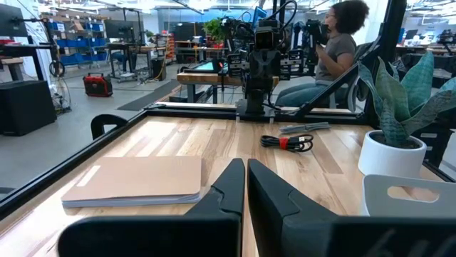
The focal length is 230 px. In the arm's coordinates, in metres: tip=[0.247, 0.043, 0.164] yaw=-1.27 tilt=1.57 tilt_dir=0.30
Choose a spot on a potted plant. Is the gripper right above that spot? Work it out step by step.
Potted plant: at (407, 108)
Spot straight below the gripper: below the picture
Offset right in the picture ~ 0.291 m
Offset up in the picture ~ 0.284 m
Picture right, in the arm's axes = (cos(yaw), sin(yaw)) = (cos(-1.27), sin(-1.27)) = (0.296, -0.955)
Picture up, in the arm's axes = (-sin(yaw), cos(yaw)) = (0.955, 0.296)
Move = offset right * picture right + offset up * picture up = 0.291 * (0.296, -0.955) + 0.284 * (0.955, 0.296) = (0.357, -0.194) m
Target = tip + move = (0.247, 0.043) + (0.357, -0.194) = (0.604, -0.151) m
Length of the move = sqrt(0.357**2 + (-0.194)**2) = 0.406 m
Lined up (within 0.02 m)? 0.406 >= 0.02, so no
